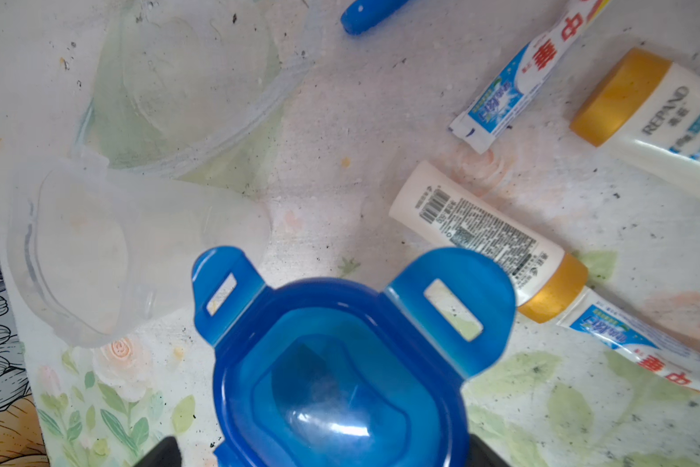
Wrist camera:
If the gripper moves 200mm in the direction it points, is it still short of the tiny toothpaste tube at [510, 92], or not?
no
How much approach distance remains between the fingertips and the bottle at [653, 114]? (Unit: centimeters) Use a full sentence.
The remaining forward travel before the fingers are even with the bottle at [653, 114] is 10.9cm.
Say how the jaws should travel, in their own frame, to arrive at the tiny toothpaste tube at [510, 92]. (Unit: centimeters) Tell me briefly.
The gripper should go 11.3cm right, 10.1cm up and 14.3cm forward.
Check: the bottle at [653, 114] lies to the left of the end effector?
no
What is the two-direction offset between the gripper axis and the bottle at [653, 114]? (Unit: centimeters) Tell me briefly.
Shift 16.8cm right and 8.9cm up.
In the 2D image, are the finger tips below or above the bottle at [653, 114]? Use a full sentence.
The finger tips appear below the bottle at [653, 114] in the 2D image.
